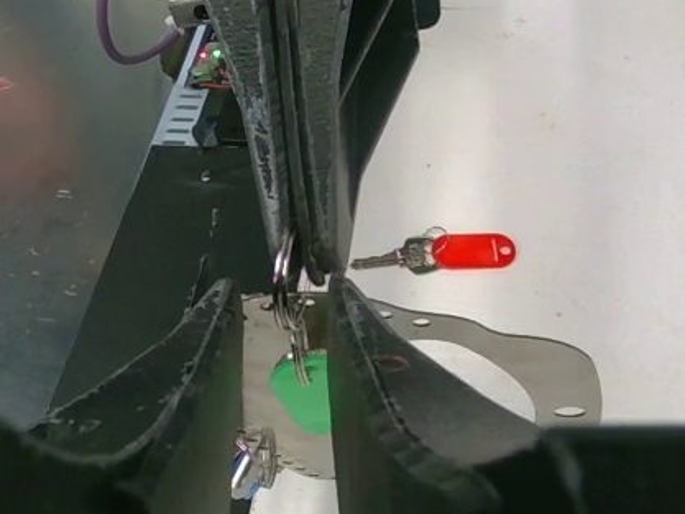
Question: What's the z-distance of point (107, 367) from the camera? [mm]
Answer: Maybe 406 millimeters.

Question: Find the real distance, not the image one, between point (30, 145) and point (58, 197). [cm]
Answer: That's roughly 6.1 centimeters.

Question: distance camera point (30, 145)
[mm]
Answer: Around 503 millimeters.

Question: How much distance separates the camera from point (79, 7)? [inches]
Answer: Estimated at 22.9 inches.

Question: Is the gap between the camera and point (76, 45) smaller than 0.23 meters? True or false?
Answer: false

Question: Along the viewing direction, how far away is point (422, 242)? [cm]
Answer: Its depth is about 42.7 centimeters.

